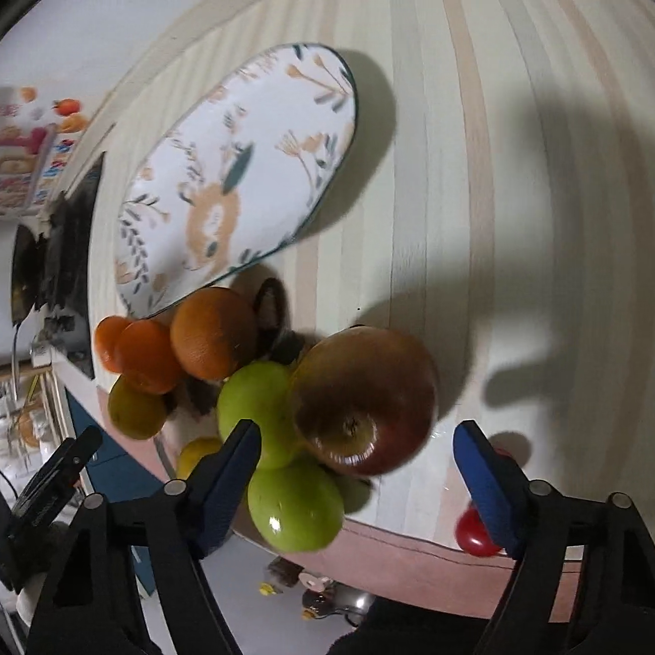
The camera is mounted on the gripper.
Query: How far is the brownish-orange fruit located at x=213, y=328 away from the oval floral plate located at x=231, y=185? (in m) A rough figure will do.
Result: 0.11 m.
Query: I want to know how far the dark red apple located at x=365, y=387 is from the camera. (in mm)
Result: 105 mm.
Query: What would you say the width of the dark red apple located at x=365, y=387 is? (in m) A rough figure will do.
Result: 0.06 m.
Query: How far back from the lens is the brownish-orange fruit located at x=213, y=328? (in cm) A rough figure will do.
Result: 15 cm.
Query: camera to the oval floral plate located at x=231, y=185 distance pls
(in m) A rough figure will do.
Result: 0.18 m.
